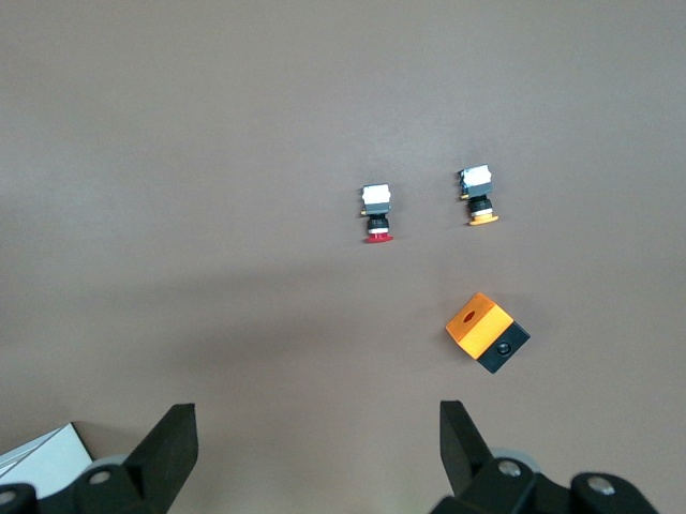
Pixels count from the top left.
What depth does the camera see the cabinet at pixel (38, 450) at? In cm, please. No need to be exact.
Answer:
56 centimetres from the camera.
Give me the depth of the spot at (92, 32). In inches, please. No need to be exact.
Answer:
About 22 inches.
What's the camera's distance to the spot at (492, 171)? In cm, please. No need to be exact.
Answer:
57 centimetres.
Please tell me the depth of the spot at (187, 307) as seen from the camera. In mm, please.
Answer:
That's 606 millimetres.
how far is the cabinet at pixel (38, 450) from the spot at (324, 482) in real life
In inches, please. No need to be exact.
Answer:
~16 inches
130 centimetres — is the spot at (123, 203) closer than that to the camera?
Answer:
Yes
